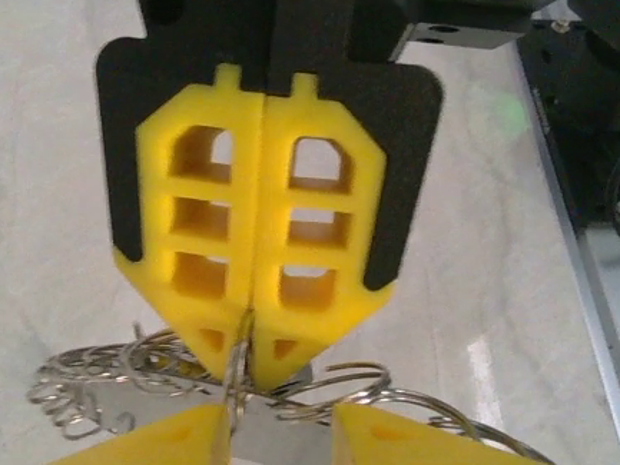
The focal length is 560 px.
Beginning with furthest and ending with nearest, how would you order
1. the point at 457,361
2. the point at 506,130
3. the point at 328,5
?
the point at 506,130, the point at 457,361, the point at 328,5

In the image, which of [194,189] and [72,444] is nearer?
[194,189]

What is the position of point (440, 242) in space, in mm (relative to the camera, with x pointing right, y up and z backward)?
(83, -6, -368)

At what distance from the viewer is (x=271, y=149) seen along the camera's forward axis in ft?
0.283

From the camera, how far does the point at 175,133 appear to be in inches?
3.40

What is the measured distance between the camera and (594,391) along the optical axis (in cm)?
32.5

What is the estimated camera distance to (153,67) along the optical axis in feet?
0.269

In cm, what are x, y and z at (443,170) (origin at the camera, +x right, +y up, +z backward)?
(9.2, 4.3, -39.8)

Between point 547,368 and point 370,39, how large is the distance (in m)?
0.300

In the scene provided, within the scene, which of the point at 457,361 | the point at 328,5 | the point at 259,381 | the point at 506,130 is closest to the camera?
the point at 328,5

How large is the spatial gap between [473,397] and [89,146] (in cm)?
29.8

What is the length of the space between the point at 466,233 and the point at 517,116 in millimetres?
118

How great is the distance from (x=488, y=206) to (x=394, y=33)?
0.326 meters

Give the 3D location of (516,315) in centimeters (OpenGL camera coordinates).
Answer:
(12.3, -5.0, -34.6)

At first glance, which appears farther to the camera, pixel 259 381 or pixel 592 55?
pixel 592 55

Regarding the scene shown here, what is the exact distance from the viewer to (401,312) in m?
0.341

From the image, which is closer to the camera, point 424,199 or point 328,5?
point 328,5

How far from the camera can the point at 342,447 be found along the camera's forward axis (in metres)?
0.082

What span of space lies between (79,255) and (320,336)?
0.281 meters

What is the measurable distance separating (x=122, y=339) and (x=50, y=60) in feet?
0.807

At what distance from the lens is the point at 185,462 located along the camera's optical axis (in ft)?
0.231

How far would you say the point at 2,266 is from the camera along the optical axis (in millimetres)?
336

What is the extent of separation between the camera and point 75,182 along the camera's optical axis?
371 millimetres
